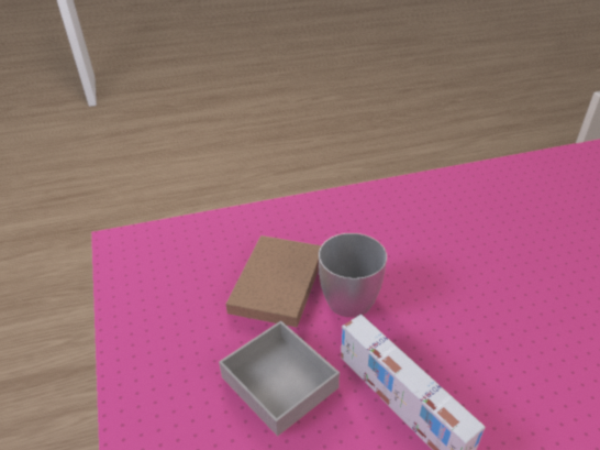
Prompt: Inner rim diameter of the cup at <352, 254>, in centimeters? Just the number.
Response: 7.8

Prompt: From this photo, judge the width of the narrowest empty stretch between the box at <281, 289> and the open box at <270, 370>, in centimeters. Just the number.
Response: 1.7

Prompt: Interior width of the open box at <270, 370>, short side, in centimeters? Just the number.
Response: 8.2

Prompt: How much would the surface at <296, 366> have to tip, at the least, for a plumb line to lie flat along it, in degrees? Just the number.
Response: 90

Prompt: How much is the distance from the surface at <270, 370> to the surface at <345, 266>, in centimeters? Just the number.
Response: 16.9

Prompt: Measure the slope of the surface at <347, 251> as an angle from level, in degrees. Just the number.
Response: 86

